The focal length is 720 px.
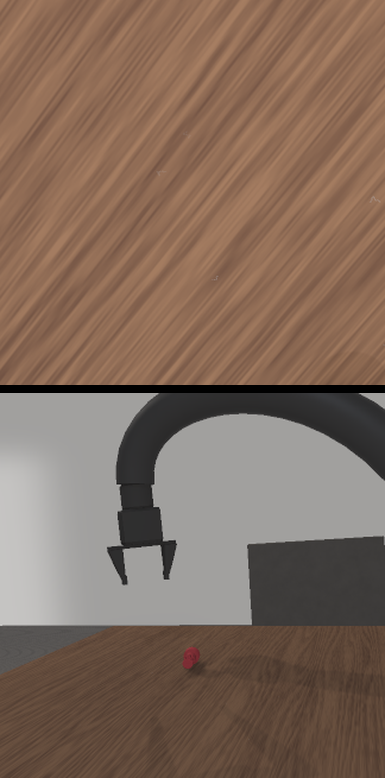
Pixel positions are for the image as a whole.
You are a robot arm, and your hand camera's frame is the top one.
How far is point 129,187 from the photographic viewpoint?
22.3 centimetres

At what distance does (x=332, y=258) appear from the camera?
230 mm

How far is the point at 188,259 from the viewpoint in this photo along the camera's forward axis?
22.8 cm

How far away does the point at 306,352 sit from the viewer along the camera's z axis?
237mm

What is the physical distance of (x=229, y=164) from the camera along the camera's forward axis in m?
0.222

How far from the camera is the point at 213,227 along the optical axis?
0.743 ft

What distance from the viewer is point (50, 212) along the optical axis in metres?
0.224

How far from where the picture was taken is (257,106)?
21.8 centimetres

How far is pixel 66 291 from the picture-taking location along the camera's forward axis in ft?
0.754
